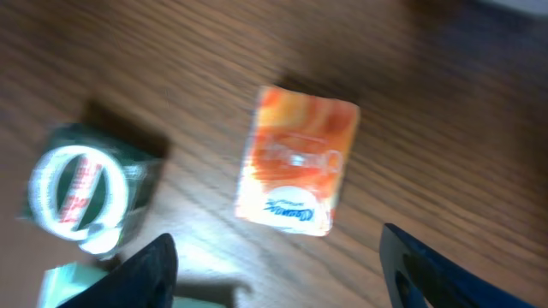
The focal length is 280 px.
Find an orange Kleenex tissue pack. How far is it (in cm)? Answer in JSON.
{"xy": [301, 137], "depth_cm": 14.2}
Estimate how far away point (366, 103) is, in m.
0.167
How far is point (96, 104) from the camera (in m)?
0.181
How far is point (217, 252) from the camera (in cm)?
18.1
